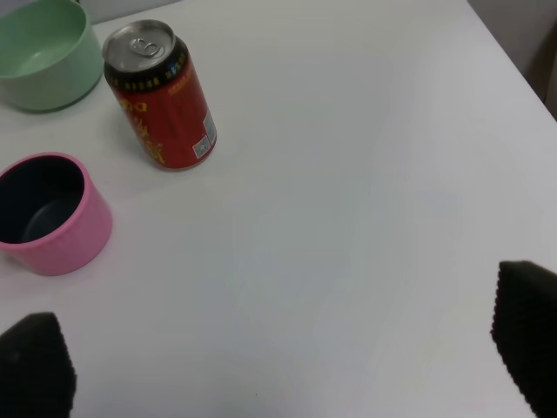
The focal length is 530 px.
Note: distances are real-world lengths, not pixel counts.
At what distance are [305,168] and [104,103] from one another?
7.90 inches

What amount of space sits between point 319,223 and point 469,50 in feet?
0.853

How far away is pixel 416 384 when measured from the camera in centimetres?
31.8

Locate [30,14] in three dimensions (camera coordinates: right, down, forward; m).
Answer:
(-0.242, -0.189, 0.518)

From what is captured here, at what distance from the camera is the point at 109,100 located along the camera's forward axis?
0.490 m

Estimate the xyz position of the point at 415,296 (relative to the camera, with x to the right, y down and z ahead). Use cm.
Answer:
(9.0, 5.8, 35.5)

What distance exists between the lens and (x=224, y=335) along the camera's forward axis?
340mm

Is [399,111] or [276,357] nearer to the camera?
[276,357]

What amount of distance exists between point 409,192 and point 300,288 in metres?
0.120

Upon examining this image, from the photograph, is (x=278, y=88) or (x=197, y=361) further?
(x=278, y=88)

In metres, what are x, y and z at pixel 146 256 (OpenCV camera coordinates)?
(-0.095, 0.033, 0.379)

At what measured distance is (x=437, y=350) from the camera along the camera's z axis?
33.1 centimetres

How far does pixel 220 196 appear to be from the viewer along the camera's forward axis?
41.3cm

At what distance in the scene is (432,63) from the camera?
0.511 m

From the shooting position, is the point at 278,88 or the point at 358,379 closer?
the point at 358,379

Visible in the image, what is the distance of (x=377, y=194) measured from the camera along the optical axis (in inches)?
16.19

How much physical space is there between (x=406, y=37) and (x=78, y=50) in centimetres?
31.5

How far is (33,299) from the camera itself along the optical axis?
35.9cm

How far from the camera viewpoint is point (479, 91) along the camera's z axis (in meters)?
0.483

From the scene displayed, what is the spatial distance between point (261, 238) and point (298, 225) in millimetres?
29

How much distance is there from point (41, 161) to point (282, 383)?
0.236 m
